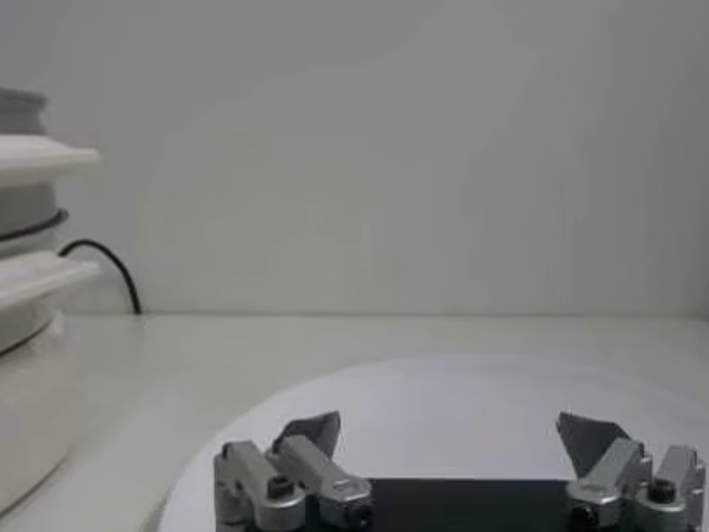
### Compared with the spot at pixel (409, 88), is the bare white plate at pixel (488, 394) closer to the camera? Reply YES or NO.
YES

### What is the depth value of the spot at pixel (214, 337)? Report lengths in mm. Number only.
595

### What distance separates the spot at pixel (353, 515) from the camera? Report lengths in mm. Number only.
140

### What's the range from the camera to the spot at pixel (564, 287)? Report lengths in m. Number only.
0.606

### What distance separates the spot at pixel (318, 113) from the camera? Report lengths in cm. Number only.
60.8

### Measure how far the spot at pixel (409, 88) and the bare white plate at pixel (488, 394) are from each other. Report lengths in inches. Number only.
12.8

